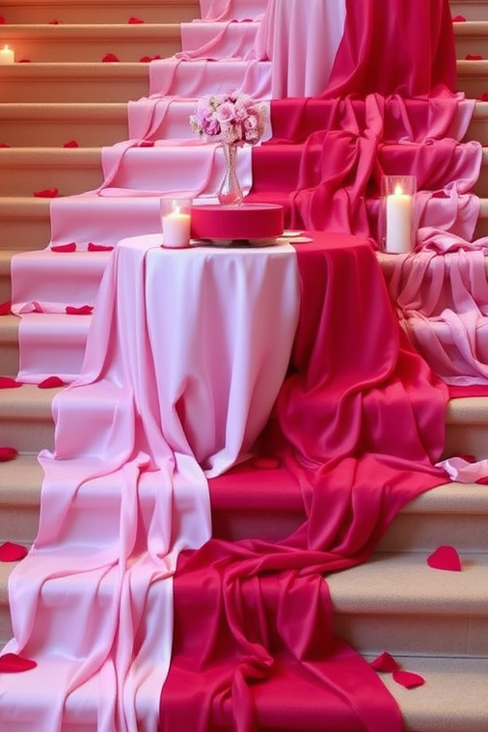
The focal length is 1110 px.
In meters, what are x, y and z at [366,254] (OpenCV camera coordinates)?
(0.34, -0.31, 3.04)

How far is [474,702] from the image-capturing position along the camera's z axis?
2.42 m

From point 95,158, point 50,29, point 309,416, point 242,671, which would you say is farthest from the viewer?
point 50,29

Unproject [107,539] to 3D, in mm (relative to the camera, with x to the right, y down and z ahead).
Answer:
(-336, 423, 2775)

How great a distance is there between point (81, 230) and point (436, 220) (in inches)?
46.8

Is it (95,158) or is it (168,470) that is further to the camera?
(95,158)

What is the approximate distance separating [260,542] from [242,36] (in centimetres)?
271

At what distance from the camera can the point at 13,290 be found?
353cm

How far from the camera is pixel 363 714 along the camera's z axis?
2.36 metres

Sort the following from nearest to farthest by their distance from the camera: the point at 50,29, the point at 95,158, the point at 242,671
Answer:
the point at 242,671 → the point at 95,158 → the point at 50,29

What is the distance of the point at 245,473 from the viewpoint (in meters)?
2.83

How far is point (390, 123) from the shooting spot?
156 inches

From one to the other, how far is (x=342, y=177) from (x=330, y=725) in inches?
74.2

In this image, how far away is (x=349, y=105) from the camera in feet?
13.0

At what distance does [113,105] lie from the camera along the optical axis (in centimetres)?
421

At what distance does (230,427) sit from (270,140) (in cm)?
153

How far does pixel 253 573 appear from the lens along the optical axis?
2.57 m

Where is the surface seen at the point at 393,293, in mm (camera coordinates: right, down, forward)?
(455, -223, 3419)

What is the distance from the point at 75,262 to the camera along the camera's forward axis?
3.50 m

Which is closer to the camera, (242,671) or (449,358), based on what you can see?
(242,671)

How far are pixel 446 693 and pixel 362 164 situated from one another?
6.04 ft

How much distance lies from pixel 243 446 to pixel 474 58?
2.40 meters

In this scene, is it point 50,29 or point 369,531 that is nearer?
point 369,531
